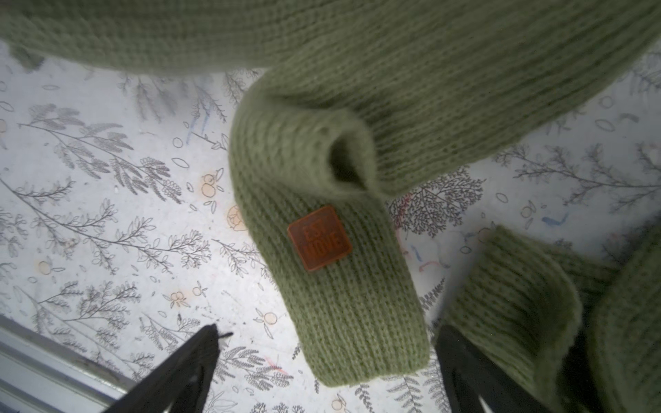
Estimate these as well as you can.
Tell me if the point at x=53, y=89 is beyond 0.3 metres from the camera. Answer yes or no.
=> No
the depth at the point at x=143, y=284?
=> Approx. 0.158 metres
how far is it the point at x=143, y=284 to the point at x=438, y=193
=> Approx. 0.202 metres
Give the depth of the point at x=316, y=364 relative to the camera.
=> Approx. 0.131 metres
